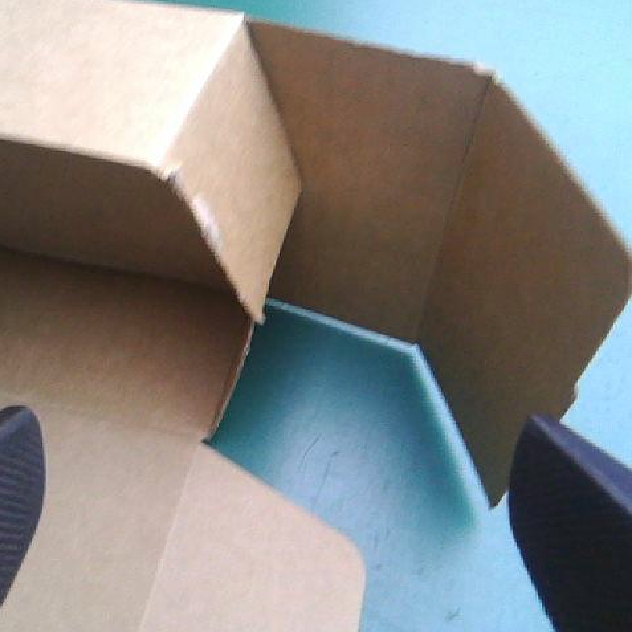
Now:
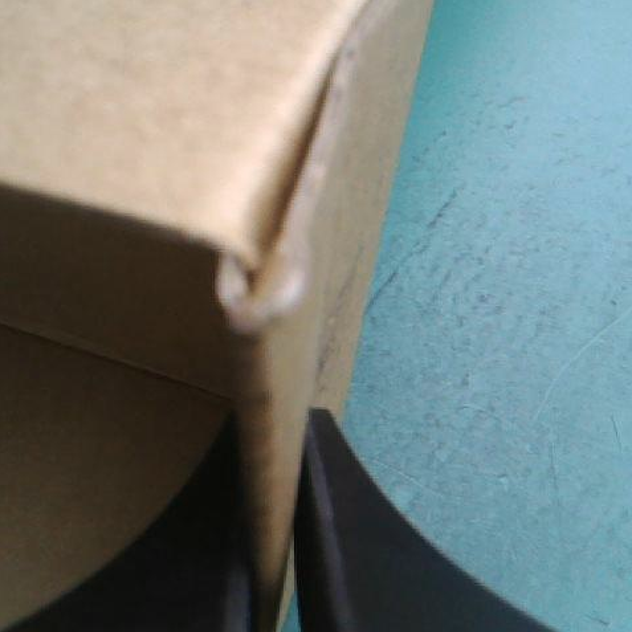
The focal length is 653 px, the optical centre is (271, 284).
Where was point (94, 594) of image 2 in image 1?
on the gripper
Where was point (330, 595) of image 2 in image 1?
on the gripper
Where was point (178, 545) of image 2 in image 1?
on the gripper
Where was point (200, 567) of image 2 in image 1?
on the gripper
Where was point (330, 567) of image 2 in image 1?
on the gripper
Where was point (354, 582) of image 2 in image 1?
on the gripper
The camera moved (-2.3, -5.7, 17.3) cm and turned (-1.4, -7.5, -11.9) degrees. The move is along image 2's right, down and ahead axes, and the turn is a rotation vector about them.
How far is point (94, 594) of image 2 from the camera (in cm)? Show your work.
In image 1: it moves with the camera, so can't triangulate
Estimated depth ≈ 6.5 cm
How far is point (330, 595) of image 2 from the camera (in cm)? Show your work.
In image 1: it moves with the camera, so can't triangulate
Estimated depth ≈ 6.6 cm
